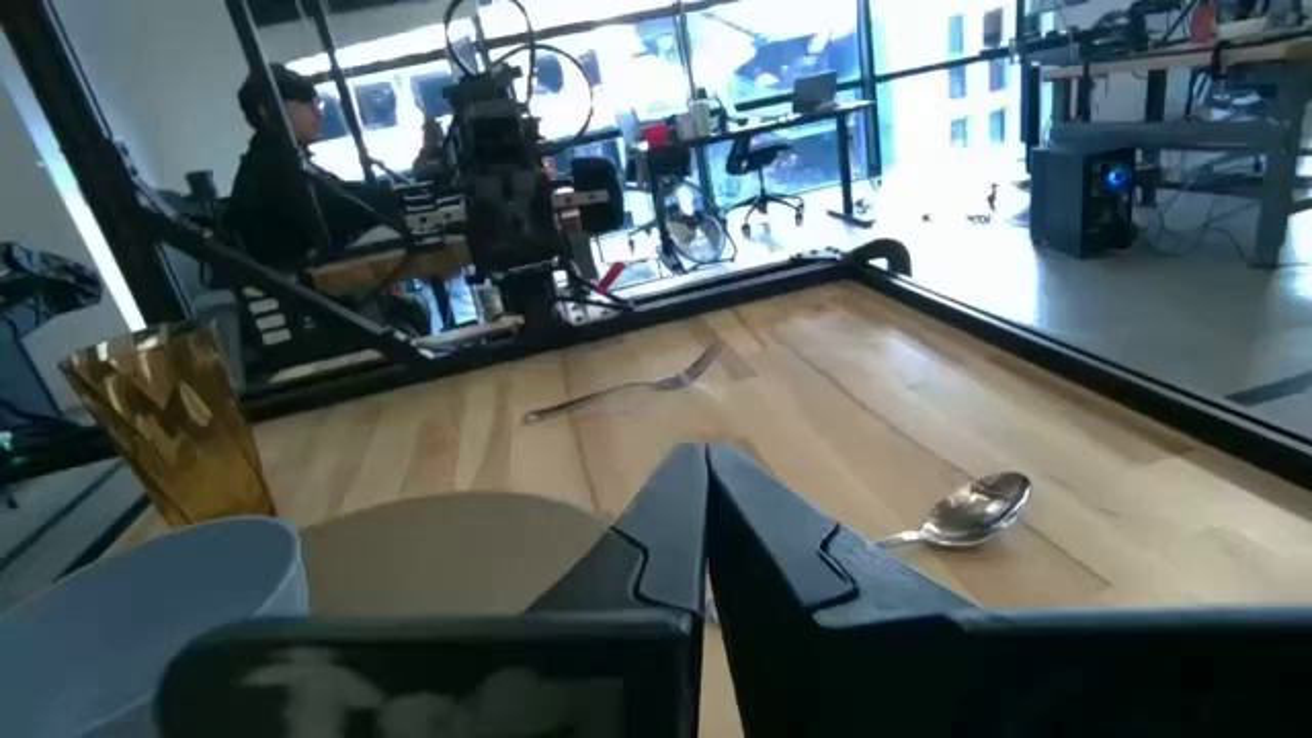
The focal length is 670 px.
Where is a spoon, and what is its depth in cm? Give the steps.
Position in the image: (976, 511)
Endpoints: (944, 498), (973, 545)
Apparent size = √((973 − 944)² + (545 − 498)²) = 55 px
Real size ≈ 2.7 cm
Distance = focal length × real size / apparent size = 670 × 2.7 / 55 = 32.9 cm
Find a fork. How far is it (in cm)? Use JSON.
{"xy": [671, 382], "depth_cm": 61.1}
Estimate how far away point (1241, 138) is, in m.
2.642
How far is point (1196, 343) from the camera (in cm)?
216.9
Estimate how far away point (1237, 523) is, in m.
0.318
